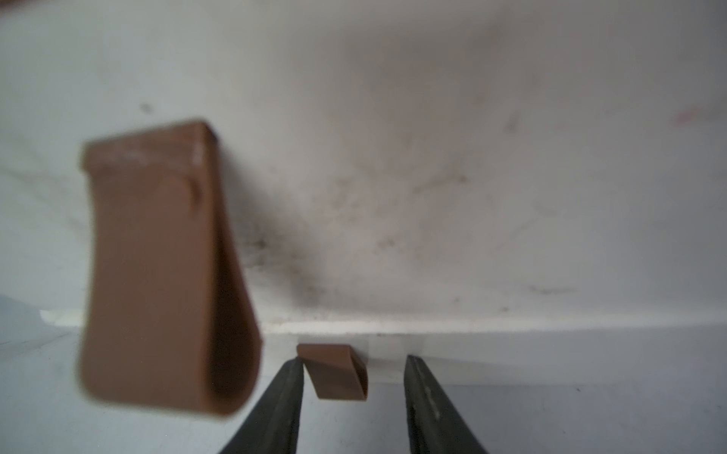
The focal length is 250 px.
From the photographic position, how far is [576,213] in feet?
0.15

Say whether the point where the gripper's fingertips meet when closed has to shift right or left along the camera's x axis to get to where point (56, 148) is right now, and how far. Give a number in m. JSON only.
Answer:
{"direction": "left", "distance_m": 0.056}

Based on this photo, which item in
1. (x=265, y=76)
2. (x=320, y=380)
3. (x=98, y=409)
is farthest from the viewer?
(x=98, y=409)

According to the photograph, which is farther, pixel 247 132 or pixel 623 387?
pixel 623 387

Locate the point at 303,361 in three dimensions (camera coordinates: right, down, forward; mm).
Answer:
(-19, 48, 97)

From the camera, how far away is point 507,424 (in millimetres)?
113

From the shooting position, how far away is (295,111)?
0.127ft

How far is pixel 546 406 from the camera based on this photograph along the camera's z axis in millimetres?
114

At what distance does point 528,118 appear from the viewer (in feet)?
0.12

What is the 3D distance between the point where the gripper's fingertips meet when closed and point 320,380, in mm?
17

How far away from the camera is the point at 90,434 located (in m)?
0.15

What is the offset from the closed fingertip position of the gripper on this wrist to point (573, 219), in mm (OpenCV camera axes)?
(41, -52, -47)

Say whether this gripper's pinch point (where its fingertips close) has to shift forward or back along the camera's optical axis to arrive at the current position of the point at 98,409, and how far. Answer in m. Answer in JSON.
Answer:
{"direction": "forward", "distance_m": 0.064}

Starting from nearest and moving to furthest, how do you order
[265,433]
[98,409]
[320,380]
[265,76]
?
[265,76] < [265,433] < [320,380] < [98,409]

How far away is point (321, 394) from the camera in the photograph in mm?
109

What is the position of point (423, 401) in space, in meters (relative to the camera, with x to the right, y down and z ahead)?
(0.020, 0.047, 0.073)

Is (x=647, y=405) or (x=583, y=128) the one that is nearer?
(x=583, y=128)

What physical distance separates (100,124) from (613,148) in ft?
0.27

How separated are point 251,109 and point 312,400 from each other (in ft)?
0.46

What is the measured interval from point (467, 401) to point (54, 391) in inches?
10.53

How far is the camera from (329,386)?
0.10 meters

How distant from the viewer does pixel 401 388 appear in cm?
12.9

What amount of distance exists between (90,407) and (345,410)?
168 mm

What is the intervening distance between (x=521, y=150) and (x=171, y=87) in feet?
0.18

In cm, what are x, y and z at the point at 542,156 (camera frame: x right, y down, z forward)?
(3.0, -1.1, 4.0)
